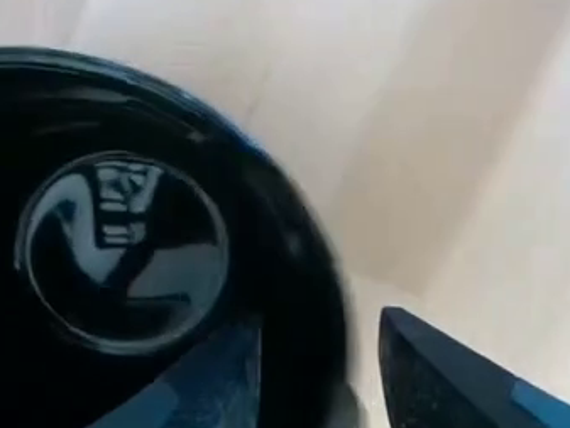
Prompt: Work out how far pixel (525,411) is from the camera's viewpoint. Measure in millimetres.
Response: 65 millimetres

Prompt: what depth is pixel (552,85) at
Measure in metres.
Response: 0.186 metres

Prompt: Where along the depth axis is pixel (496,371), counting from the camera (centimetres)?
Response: 7.7 centimetres

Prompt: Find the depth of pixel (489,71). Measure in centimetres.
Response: 18.2 centimetres

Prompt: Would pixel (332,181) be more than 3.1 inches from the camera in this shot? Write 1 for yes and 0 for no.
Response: 1

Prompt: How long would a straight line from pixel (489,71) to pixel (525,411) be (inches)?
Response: 5.6 inches

